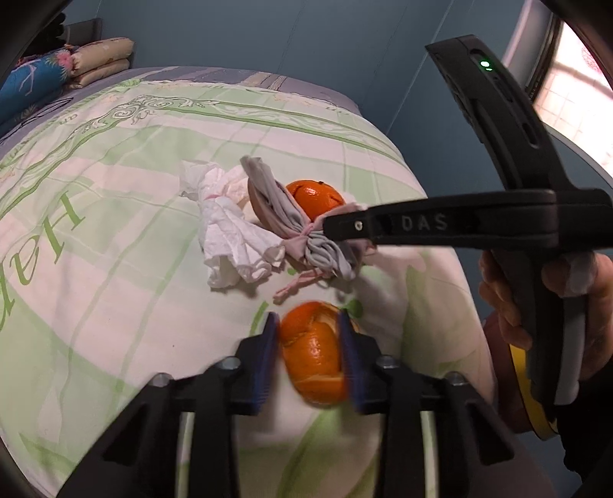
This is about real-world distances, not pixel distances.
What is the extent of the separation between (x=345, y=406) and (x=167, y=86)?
791 mm

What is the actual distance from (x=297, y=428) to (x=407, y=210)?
0.388 ft

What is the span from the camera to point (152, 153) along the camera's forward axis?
0.23 metres

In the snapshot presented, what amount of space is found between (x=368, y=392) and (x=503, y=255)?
0.09m

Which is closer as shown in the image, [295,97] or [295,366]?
[295,366]

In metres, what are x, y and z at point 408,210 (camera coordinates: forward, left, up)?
(0.078, -0.037, 0.018)

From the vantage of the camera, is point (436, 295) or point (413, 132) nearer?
point (436, 295)

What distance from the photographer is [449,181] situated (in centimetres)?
78.0

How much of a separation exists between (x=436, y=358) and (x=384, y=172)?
0.27 m

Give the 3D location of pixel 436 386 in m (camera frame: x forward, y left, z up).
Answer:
(0.069, -0.048, -0.047)

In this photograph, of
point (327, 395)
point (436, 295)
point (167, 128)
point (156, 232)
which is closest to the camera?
point (327, 395)

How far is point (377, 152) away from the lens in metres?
0.38

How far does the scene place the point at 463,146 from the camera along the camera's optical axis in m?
0.70

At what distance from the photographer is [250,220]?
20.1 cm

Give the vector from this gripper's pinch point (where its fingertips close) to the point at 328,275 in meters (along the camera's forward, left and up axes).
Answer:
(0.044, -0.016, 0.024)

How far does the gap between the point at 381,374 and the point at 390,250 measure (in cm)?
15.5

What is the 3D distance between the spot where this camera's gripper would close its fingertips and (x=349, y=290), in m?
0.06

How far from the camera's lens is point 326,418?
110 millimetres

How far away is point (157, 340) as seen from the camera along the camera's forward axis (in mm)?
109

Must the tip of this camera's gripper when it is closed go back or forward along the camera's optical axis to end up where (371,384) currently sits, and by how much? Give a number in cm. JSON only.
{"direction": "back", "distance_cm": 5.8}

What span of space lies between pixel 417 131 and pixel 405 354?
1323 mm

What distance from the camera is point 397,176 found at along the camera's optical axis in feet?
1.08

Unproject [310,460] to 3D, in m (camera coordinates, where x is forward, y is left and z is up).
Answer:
(0.090, -0.002, -0.105)

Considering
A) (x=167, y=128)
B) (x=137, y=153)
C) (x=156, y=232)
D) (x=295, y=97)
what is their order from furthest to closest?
1. (x=295, y=97)
2. (x=167, y=128)
3. (x=137, y=153)
4. (x=156, y=232)

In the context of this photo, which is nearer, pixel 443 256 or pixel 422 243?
pixel 422 243

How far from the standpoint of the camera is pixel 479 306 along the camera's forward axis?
1.806ft

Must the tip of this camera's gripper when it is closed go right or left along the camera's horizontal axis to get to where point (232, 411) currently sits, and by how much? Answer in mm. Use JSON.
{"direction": "left", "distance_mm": 25}
